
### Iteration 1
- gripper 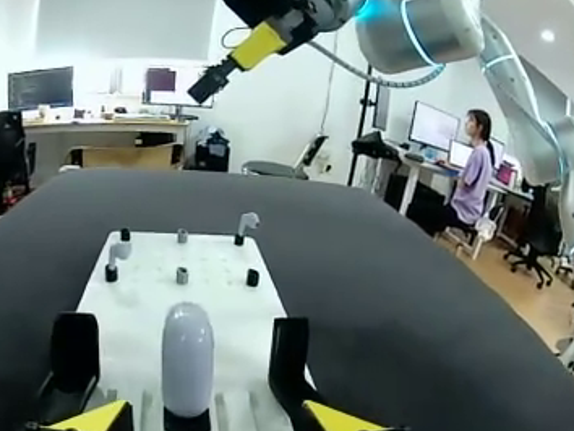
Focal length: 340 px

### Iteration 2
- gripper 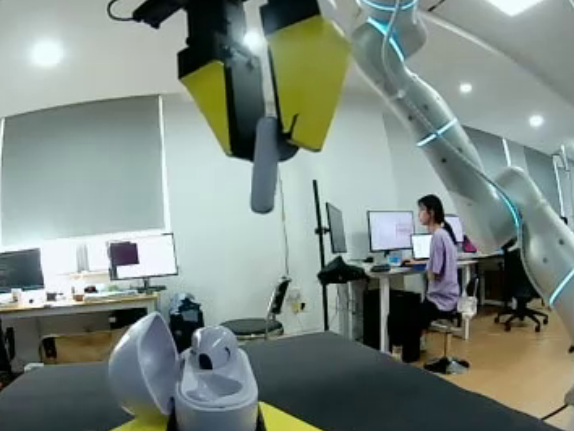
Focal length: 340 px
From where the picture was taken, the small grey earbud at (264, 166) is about 100 mm away.
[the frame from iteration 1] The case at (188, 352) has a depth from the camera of 126 mm.
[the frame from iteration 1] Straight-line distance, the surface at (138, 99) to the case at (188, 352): 2716 mm.
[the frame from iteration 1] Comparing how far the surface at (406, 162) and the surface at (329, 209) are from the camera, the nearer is the surface at (329, 209).
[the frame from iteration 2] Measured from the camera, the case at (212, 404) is 76 mm away.
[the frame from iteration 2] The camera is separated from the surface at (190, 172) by 2823 mm.
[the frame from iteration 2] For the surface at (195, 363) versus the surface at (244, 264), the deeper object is the surface at (244, 264).
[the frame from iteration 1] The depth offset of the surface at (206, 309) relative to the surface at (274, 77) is -2451 mm.
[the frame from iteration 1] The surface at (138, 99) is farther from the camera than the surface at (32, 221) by 2059 mm.
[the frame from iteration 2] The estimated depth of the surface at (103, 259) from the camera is 2439 mm.
